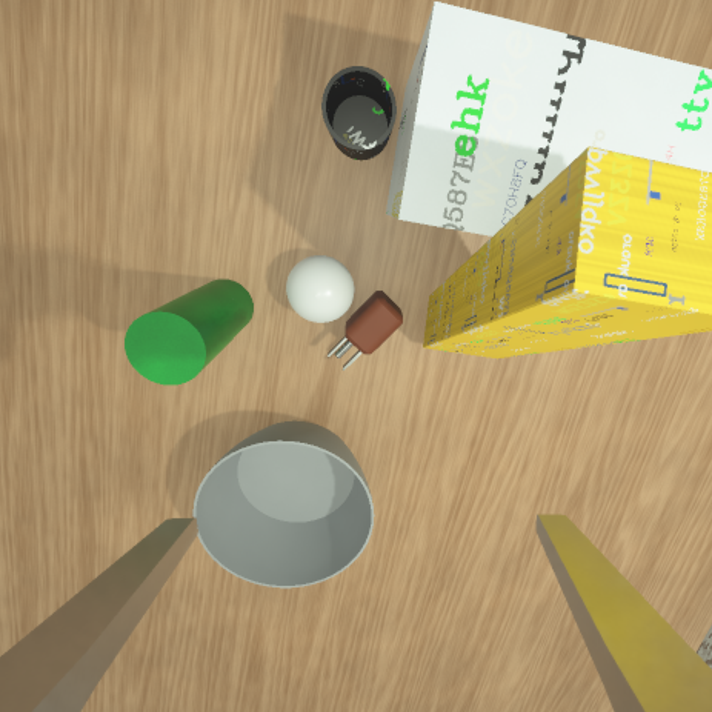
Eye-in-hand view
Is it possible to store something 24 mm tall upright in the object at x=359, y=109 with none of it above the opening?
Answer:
Yes
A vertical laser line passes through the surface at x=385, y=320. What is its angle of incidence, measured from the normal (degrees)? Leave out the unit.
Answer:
2
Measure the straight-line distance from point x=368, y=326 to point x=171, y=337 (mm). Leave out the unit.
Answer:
104
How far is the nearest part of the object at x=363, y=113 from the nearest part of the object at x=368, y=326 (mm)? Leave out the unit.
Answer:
77
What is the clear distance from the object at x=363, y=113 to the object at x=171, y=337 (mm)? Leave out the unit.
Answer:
101
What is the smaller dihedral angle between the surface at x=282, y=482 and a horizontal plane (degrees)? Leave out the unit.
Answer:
0
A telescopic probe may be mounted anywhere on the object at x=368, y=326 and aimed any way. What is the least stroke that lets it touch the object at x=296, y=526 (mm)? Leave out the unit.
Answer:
45
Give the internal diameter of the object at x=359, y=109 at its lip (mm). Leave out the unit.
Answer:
31
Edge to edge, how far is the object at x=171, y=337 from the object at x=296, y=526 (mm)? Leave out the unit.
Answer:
58
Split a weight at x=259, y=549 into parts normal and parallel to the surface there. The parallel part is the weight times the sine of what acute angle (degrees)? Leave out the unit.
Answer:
75
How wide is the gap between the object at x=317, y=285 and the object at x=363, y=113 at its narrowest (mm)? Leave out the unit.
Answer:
56
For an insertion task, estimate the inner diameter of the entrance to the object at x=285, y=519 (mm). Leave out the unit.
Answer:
108
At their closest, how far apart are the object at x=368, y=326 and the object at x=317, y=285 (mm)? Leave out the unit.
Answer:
6
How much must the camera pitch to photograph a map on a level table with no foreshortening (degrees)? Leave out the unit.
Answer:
19
